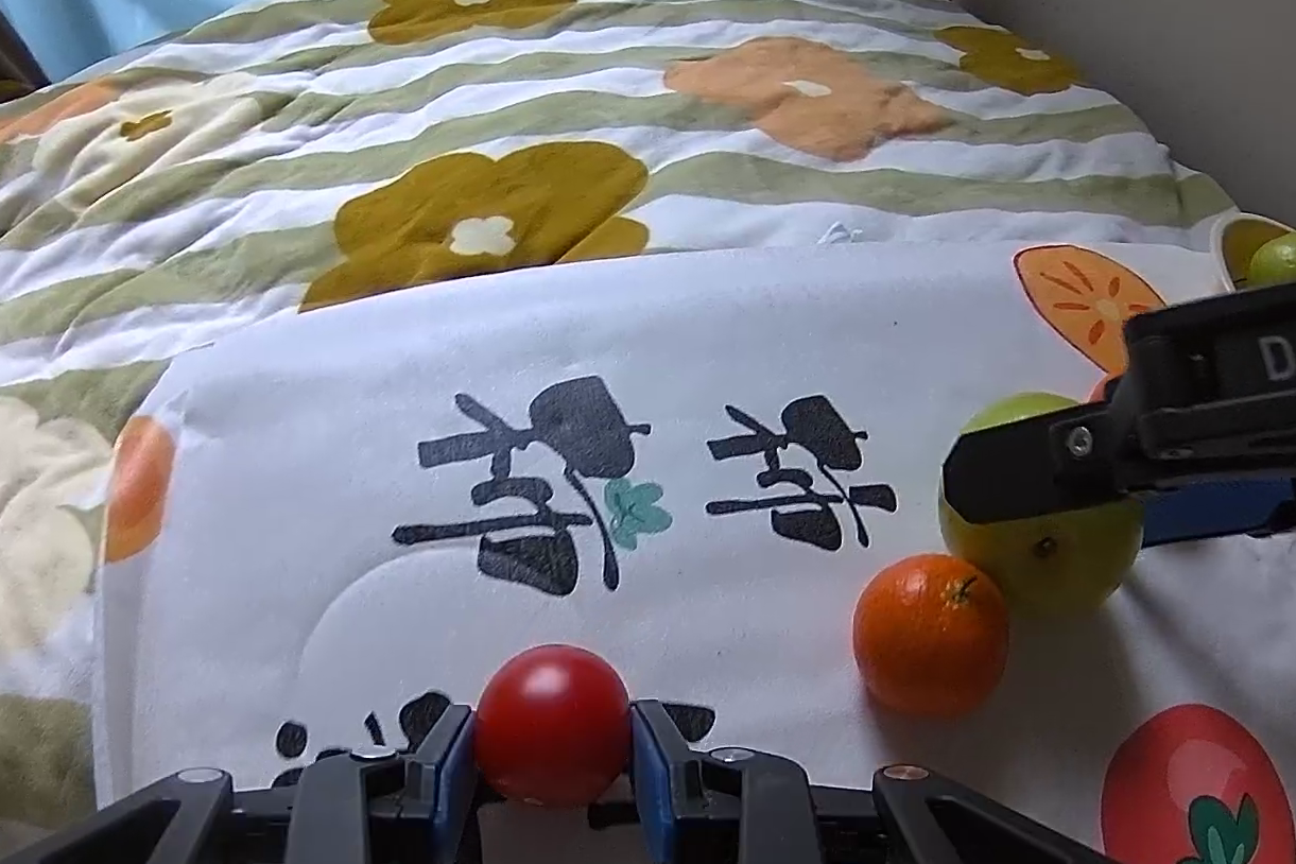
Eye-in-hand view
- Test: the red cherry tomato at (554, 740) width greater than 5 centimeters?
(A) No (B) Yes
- A
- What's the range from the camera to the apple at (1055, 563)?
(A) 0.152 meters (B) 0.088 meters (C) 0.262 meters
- A
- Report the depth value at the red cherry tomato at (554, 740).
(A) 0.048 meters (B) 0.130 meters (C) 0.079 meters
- B
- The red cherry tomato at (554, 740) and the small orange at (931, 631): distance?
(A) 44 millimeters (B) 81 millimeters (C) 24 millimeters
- B
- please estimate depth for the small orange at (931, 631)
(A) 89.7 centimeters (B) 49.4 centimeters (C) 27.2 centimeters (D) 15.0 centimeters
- D
